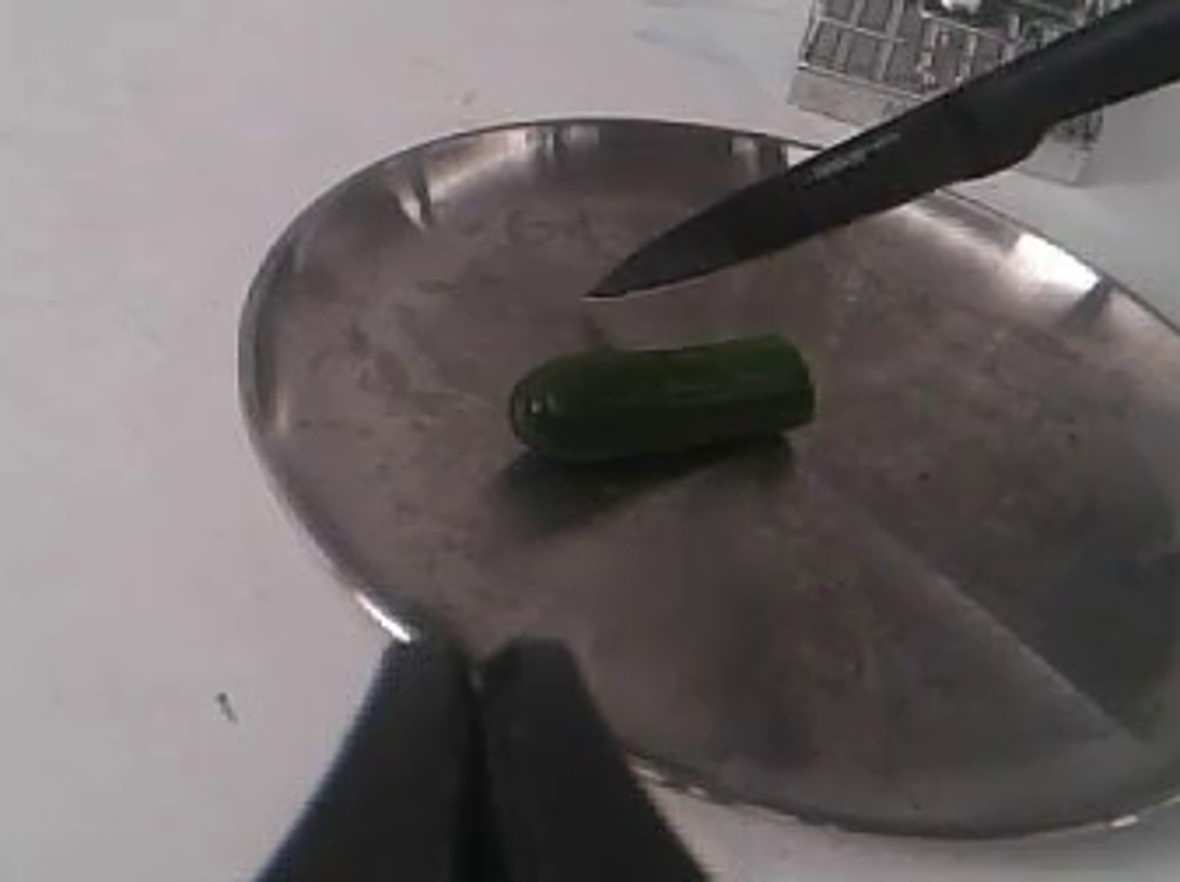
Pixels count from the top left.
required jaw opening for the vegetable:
0.024 m.
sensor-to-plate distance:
0.389 m.
